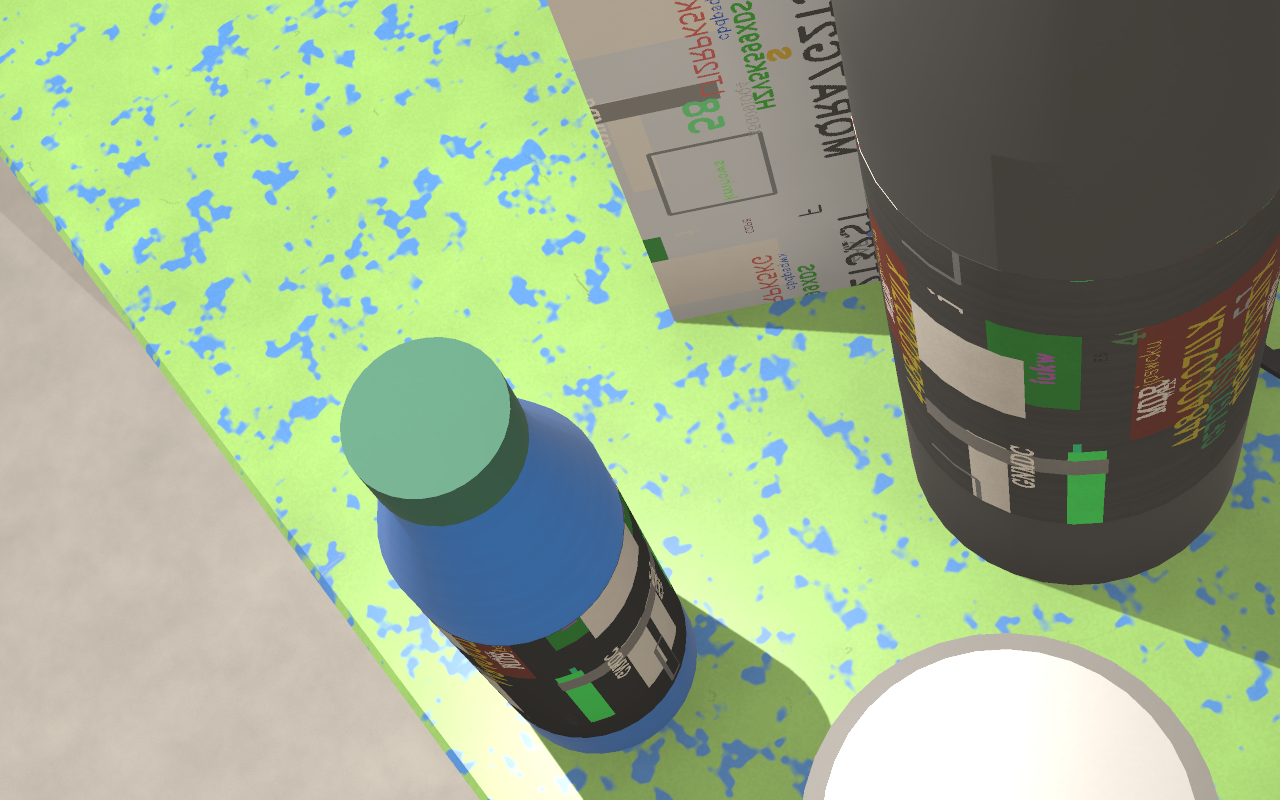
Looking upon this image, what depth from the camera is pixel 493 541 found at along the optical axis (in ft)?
1.117

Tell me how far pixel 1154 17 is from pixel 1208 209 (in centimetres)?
4.4

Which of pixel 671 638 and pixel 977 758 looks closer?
pixel 977 758

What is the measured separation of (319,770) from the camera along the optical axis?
4.105ft

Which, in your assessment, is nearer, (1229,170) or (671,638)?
(1229,170)

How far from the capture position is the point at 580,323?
49.2 centimetres

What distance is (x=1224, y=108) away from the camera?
0.270 meters

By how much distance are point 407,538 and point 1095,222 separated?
13.3 centimetres

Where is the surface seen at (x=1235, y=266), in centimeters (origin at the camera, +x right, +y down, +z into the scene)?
(9.8, -2.2, 31.6)

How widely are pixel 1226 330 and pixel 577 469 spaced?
0.388ft

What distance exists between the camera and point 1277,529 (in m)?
0.436

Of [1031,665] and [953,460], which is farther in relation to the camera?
[953,460]

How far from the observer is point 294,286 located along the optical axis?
0.514 metres

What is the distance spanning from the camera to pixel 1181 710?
1.389 ft

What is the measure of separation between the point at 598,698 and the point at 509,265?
0.458 feet

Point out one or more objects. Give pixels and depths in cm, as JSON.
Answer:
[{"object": "bottle", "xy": [518, 546], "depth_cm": 34.4}]

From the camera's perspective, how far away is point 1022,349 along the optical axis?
0.333m

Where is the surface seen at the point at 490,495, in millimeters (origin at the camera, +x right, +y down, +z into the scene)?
(-25, 16, 328)
